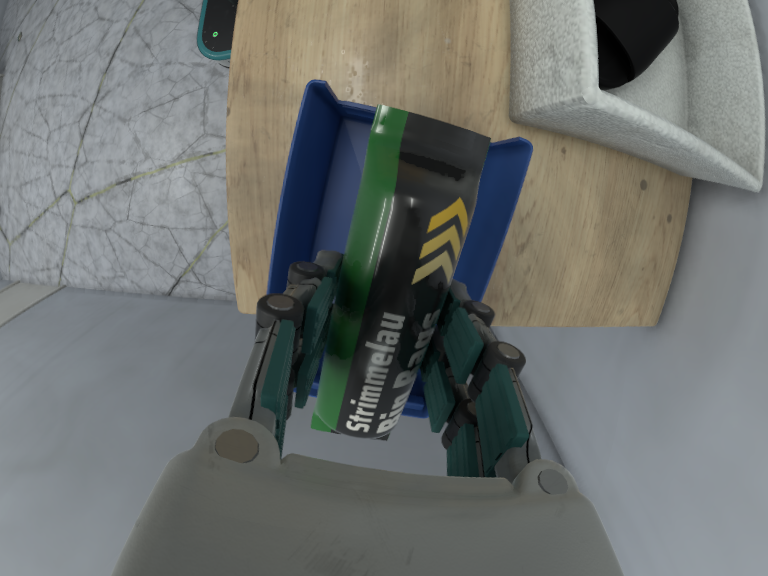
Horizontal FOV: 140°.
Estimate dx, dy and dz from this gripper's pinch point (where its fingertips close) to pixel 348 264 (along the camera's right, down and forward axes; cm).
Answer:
(-1.4, -2.7, -1.9)

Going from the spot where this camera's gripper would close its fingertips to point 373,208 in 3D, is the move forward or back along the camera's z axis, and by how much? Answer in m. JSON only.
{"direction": "back", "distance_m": 0.034}

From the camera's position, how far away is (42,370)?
62.4cm

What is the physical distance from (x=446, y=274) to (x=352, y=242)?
4.0 cm

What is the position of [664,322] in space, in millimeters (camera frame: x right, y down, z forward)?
(440, 54, 353)

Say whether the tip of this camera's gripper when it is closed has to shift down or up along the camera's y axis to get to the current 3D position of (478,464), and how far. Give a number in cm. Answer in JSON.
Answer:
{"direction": "down", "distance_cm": 3.9}

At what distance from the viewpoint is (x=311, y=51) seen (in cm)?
25.0

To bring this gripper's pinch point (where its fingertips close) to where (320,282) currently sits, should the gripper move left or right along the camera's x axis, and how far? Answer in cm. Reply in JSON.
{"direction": "left", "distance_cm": 2.3}

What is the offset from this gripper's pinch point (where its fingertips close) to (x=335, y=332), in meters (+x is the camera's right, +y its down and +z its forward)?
(-0.021, 0.003, -0.008)

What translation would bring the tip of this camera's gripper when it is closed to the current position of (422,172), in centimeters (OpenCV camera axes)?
(1.5, -6.1, -3.4)

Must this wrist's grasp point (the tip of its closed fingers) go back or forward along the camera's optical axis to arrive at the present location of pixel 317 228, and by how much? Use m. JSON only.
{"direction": "forward", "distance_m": 0.169}

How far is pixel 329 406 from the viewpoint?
0.152m

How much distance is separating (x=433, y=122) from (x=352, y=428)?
0.493 feet

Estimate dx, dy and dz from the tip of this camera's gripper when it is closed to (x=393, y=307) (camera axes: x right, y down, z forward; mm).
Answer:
(4, -10, -25)

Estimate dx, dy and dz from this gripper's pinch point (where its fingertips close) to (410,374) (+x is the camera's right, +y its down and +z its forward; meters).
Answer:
(0.013, 0.023, -0.004)

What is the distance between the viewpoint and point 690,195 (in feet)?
0.952

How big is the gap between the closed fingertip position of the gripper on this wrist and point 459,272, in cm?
14.0

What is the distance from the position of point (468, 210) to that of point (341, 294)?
0.063 m

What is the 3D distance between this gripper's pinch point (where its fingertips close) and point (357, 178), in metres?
0.198

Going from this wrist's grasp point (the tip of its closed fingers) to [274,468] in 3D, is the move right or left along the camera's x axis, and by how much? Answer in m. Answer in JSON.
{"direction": "left", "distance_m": 0.017}
